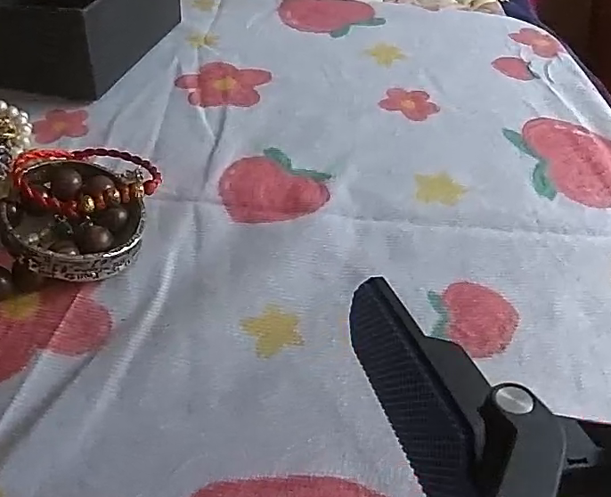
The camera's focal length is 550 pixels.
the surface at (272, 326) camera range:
18.8 cm.
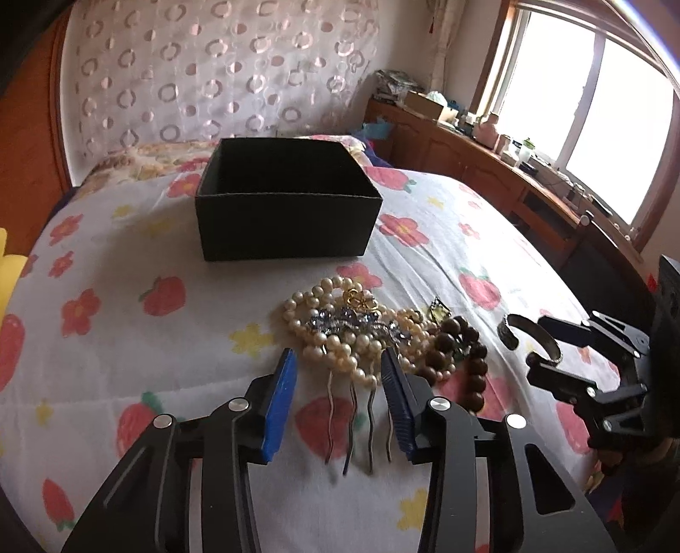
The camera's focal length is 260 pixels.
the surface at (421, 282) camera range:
21.1 cm.
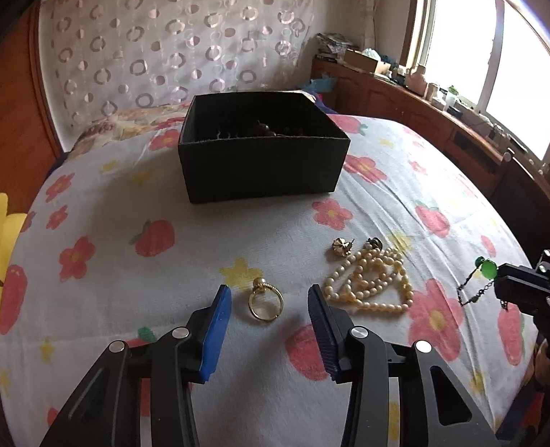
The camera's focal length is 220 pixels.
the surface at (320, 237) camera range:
16.3 cm.
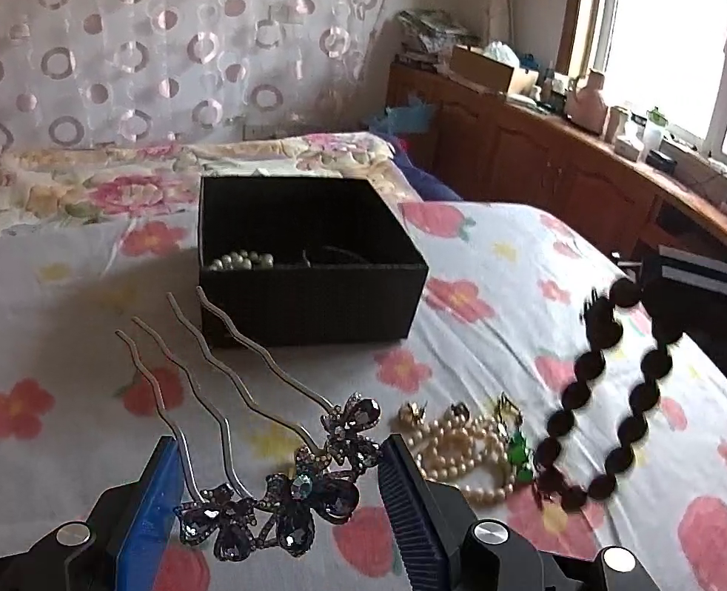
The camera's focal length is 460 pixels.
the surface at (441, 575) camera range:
7.0 cm.
